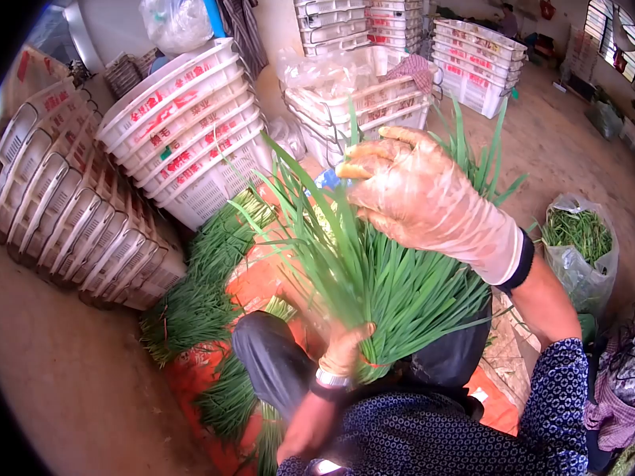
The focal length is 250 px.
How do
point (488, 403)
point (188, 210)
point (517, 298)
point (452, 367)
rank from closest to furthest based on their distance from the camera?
point (517, 298) → point (452, 367) → point (488, 403) → point (188, 210)

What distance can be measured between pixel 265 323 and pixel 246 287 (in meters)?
0.514

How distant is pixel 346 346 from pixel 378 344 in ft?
0.237

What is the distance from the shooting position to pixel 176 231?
1.268m

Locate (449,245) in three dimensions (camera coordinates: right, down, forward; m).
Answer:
(0.117, 0.006, 0.194)

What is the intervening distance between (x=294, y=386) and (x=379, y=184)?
1.490 feet

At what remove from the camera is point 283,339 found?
1.733 feet

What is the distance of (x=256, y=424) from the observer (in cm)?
74.0

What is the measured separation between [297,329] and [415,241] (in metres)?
0.801

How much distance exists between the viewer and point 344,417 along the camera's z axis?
392mm

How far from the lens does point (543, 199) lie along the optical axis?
0.949 meters

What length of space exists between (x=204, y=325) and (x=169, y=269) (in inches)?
12.06

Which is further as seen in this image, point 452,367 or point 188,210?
point 188,210

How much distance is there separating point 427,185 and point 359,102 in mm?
803

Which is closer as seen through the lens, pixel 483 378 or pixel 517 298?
pixel 517 298

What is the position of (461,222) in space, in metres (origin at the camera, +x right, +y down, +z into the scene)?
(0.121, -0.013, 0.181)

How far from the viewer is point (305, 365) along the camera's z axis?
19.96 inches

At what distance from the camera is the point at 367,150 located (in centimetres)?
22.1

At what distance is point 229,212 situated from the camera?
1.163 m

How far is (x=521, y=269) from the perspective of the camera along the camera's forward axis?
172mm

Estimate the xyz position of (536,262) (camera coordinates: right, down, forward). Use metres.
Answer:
(0.217, 0.025, 0.170)

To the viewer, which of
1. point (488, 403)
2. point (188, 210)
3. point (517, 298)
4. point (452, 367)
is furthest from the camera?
point (188, 210)
